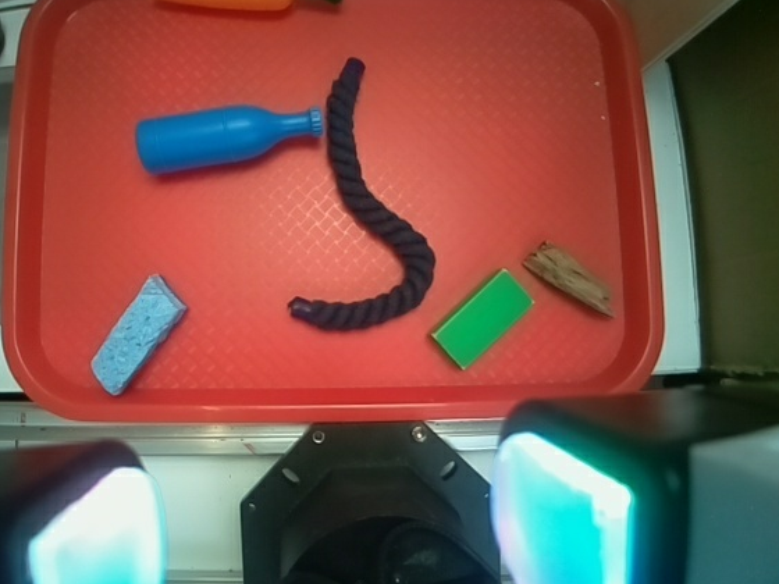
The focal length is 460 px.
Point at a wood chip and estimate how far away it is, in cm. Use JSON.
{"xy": [569, 277], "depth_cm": 28.2}
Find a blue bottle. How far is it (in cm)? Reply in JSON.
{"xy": [219, 138], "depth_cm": 26.9}
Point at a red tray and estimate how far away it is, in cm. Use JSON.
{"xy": [493, 49], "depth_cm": 30.3}
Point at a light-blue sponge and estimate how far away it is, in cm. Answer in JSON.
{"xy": [139, 331], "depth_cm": 27.2}
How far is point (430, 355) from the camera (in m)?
0.288
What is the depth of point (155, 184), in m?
0.292
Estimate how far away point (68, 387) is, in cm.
28.1
